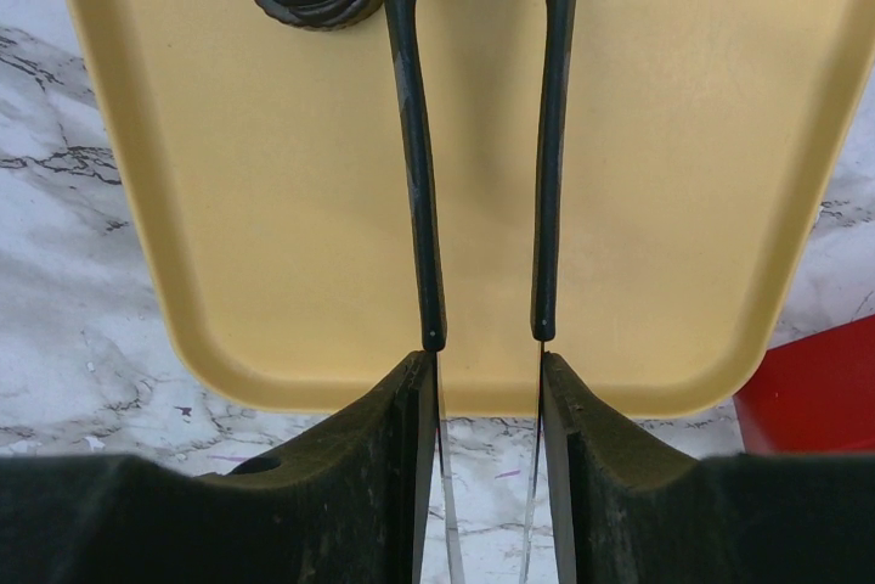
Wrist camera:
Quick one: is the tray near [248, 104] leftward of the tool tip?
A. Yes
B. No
A.
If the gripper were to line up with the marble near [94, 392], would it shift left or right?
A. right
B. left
B.
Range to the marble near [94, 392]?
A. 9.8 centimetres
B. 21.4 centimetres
B.
